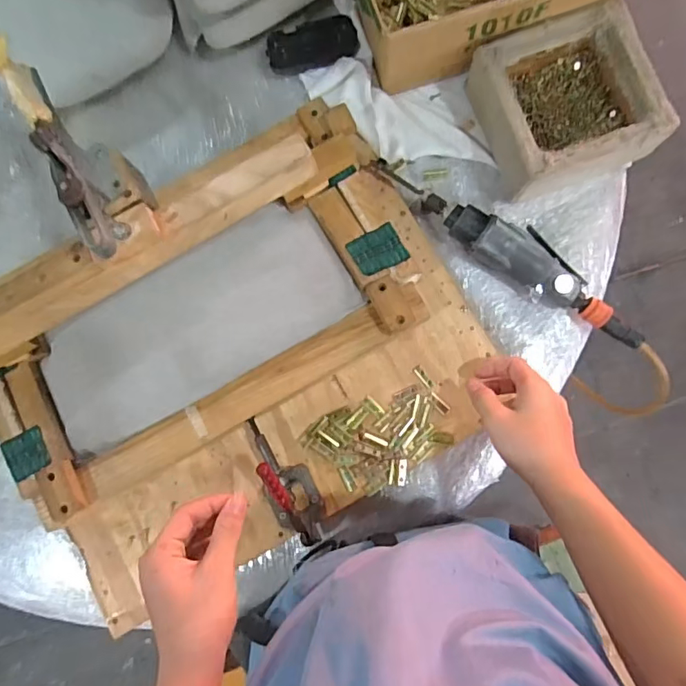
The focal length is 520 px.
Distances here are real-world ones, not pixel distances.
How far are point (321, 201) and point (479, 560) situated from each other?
40.0 cm

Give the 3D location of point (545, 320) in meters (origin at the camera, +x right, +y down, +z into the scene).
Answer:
(0.240, -0.027, 0.616)

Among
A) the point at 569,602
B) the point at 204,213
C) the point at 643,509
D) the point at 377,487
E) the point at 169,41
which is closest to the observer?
the point at 569,602

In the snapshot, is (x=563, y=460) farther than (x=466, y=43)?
No

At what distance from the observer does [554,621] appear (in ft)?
1.21

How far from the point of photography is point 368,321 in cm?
57.2

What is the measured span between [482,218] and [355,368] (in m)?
0.23

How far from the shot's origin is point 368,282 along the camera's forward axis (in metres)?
0.56

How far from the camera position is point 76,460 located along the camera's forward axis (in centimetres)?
56.9

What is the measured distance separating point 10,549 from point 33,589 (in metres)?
0.06

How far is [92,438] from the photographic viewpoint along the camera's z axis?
572mm

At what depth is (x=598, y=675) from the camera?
341 millimetres

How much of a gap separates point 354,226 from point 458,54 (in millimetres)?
226

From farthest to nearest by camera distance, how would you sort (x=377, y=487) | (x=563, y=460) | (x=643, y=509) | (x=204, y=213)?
(x=643, y=509) → (x=377, y=487) → (x=204, y=213) → (x=563, y=460)

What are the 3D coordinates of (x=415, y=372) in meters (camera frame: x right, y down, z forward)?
(0.084, 0.034, 0.595)

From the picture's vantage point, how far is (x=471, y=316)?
60.8 cm

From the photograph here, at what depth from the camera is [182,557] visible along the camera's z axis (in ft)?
1.33

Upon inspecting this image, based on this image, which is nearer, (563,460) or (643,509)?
(563,460)

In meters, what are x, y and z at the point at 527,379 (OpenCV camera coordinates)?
(0.180, 0.036, 0.507)

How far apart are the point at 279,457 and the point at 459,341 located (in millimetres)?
247

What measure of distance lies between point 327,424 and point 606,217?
42.0cm

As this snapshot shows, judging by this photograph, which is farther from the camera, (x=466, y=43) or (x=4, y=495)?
(x=4, y=495)

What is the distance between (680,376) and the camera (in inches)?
55.81
